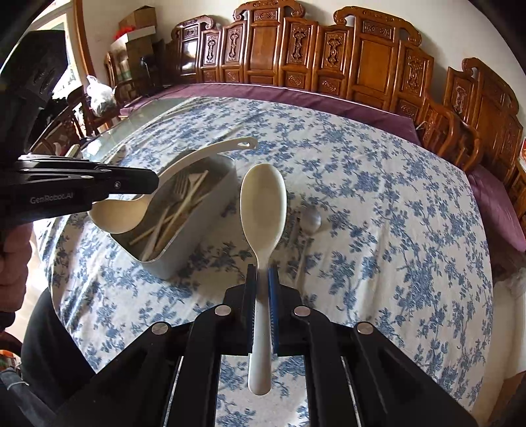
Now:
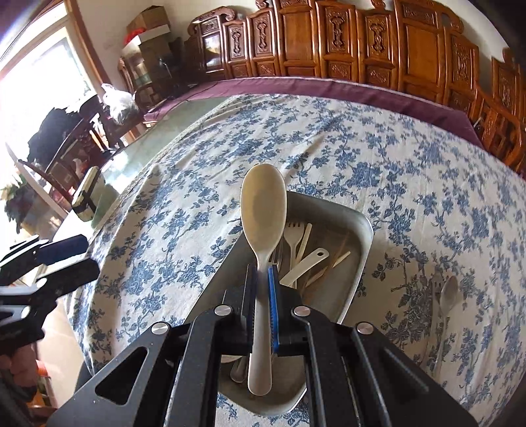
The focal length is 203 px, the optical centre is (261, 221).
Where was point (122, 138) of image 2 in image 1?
[98, 128]
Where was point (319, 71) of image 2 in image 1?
[277, 80]
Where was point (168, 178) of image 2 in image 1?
[130, 153]
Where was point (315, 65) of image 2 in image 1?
[273, 74]
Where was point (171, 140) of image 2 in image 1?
[138, 129]
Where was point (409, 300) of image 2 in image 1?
hidden
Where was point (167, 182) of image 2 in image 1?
[129, 155]
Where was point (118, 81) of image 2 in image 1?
[103, 75]
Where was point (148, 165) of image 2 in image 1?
[118, 145]
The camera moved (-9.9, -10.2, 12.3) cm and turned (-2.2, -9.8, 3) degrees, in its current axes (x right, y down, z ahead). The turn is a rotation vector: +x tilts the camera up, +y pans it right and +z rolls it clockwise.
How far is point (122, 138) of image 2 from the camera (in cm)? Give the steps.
In image 1: (98, 128)
Lens distortion: too large to triangulate
Depth by eye ≈ 123.8 cm
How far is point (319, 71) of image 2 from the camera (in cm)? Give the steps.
In image 1: (277, 80)
Lens distortion: too large to triangulate
Depth by eye ≈ 87.9 cm
